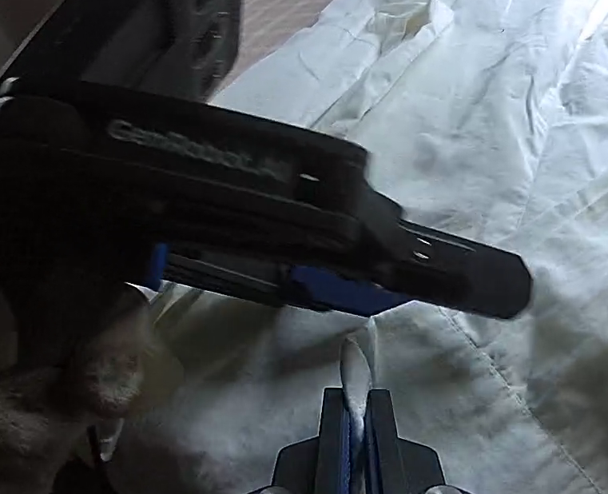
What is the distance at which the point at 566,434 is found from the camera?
4.99 inches

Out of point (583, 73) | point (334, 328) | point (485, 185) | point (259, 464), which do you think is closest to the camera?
point (259, 464)

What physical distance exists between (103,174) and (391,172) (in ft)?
0.571

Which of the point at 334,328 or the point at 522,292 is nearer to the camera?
the point at 522,292

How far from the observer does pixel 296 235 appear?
0.277 ft

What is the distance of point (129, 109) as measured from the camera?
0.079 metres

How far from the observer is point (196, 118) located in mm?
80

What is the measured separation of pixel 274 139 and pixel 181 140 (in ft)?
0.052

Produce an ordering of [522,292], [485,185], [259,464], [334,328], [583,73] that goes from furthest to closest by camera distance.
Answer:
[583,73] → [485,185] → [334,328] → [259,464] → [522,292]

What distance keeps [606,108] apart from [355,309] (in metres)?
0.180

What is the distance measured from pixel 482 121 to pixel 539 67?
0.062 meters

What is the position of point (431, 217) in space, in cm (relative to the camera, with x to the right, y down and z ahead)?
(5.4, -1.3, 20.3)

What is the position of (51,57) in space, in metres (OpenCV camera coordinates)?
(-0.060, -0.044, 0.098)

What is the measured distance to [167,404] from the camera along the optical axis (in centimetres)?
18.1

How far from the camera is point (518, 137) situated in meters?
0.217

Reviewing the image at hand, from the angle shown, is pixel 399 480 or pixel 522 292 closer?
pixel 399 480

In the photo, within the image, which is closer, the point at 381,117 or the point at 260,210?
the point at 260,210

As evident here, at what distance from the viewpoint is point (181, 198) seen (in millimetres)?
79

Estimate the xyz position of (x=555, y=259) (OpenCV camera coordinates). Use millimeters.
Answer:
(90, 4, 160)

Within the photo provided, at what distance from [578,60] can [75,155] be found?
0.921 ft

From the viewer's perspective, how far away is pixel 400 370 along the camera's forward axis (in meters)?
0.156

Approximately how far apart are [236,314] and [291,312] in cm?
2.4

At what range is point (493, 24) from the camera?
0.987 ft
